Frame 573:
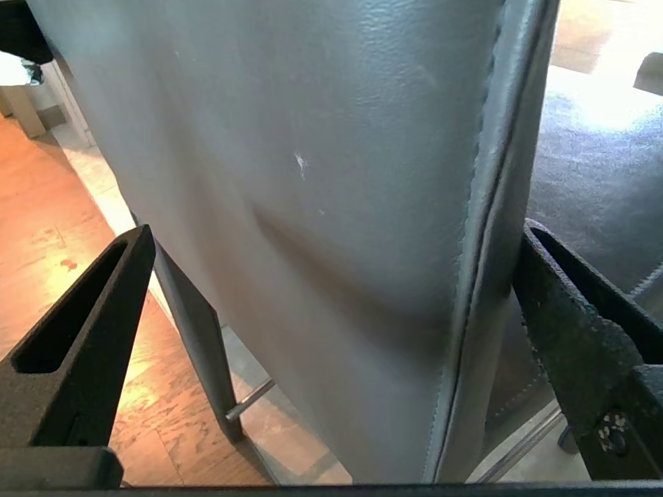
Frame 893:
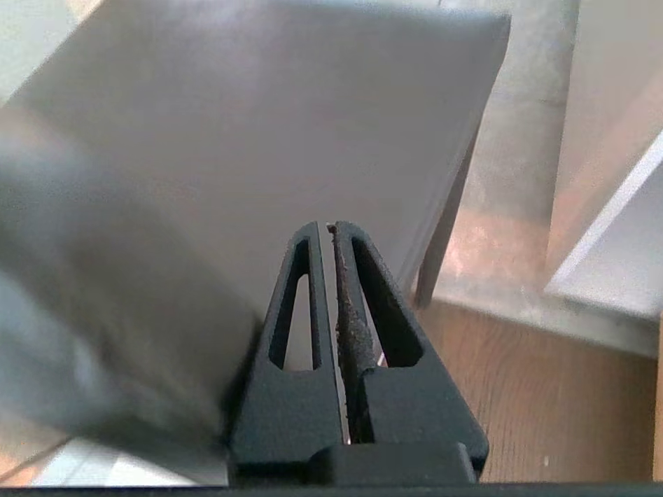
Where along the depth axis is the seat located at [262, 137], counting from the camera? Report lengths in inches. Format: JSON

{"estimate_in": 12.9}

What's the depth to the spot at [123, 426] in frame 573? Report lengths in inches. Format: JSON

{"estimate_in": 31.0}

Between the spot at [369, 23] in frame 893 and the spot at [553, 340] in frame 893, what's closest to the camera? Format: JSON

{"estimate": "spot at [369, 23] in frame 893"}

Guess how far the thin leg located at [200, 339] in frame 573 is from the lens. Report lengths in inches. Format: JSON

{"estimate_in": 21.5}

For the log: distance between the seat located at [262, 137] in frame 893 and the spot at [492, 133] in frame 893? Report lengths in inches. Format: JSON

{"estimate_in": 33.8}

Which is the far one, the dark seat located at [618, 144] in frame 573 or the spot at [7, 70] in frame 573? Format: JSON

{"estimate": "dark seat located at [618, 144] in frame 573"}

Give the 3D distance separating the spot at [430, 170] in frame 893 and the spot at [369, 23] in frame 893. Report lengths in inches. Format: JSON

{"estimate_in": 6.5}

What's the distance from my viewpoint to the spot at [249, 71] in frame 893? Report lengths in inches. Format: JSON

{"estimate_in": 14.4}

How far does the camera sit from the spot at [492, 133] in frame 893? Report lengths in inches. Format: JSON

{"estimate_in": 41.7}

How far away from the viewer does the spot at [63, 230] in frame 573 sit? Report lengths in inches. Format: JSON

{"estimate_in": 46.9}

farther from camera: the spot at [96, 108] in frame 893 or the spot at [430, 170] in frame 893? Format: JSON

{"estimate": "spot at [96, 108] in frame 893"}

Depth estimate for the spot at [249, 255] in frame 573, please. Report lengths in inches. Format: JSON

{"estimate_in": 7.0}

